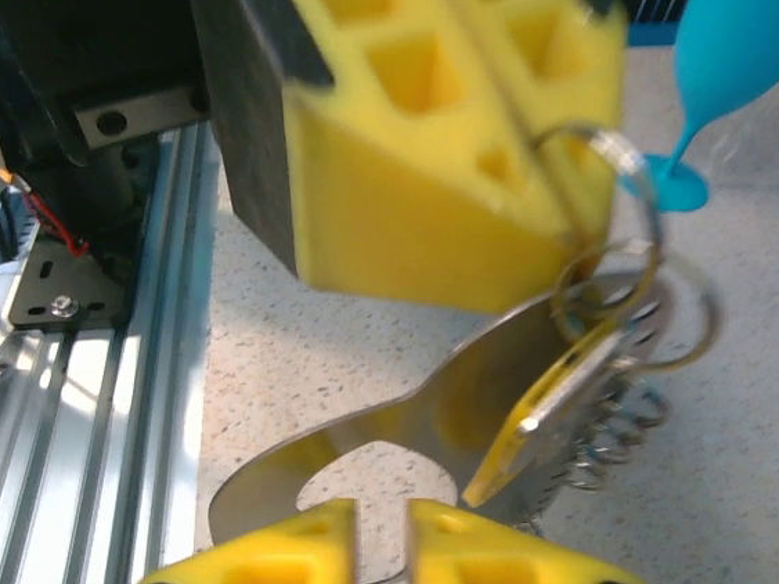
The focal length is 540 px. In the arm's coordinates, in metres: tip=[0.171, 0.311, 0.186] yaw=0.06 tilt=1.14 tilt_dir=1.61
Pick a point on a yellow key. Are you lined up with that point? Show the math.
Yellow key: at (532, 424)
Where the gripper would land, going straight down: below the image
Gap right in the image ~ 0.018 m
Gap up in the image ~ 0.004 m
Image right, in the arm's axes = (cos(yaw), sin(yaw)) = (cos(0.06), sin(0.06)) = (0.998, 0.060)
Image up, in the arm's axes = (-sin(yaw), cos(yaw)) = (-0.060, 0.998)
Move = gap right * image right + gap up * image up = 0.018 * (0.998, 0.060) + 0.004 * (-0.060, 0.998) = (0.018, 0.005) m
Goal = tip + move = (0.171, 0.311) + (0.018, 0.005) = (0.189, 0.316) m
Length of the move = sqrt(0.018**2 + 0.005**2) = 0.019 m
Lined up (within 0.02 m)? 0.019 < 0.02, so yes
